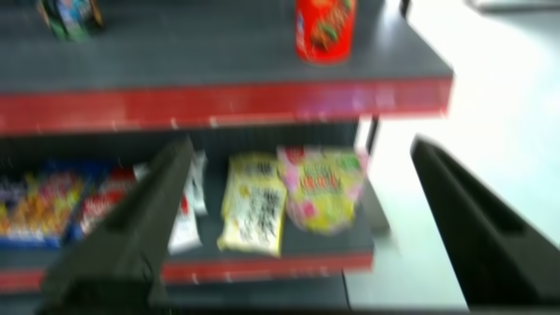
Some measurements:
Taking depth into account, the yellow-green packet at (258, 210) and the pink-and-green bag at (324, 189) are 16.9 cm apart.
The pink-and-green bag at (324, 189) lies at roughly 58.3 cm from the camera.
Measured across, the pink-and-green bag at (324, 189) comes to 15.2 cm.
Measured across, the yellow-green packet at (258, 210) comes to 11.8 cm.
